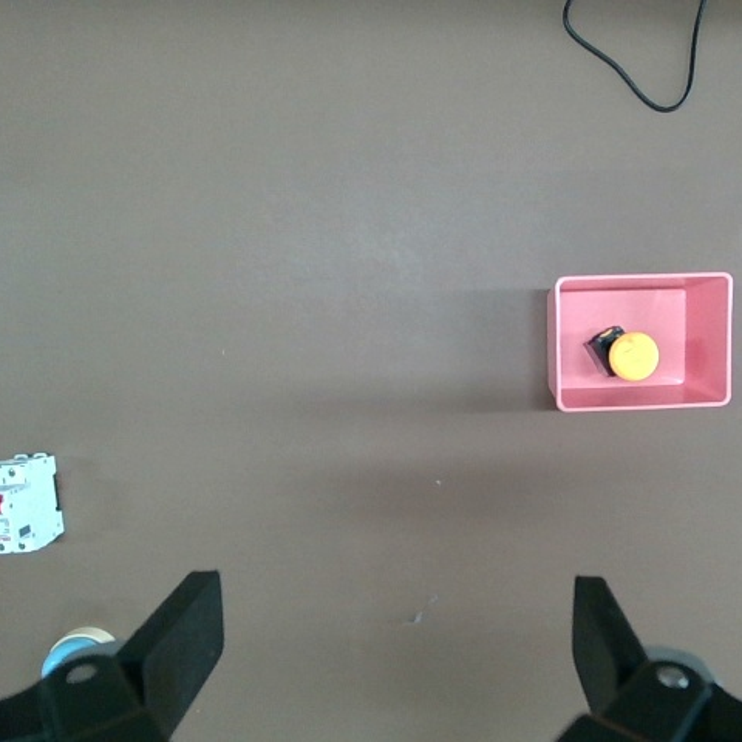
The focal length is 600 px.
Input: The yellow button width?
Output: 3.8 centimeters wide.
